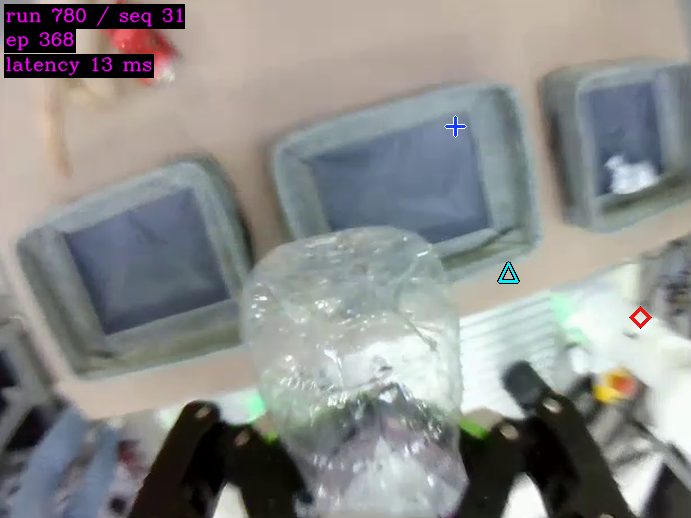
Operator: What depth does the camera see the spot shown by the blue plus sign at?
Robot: Approx. 48.2 centimeters.
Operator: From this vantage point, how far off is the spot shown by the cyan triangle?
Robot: Approx. 56.2 centimeters.
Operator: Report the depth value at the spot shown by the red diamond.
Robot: Approx. 61.9 centimeters.
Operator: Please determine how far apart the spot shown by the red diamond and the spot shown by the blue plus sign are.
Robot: Approx. 51.3 centimeters.
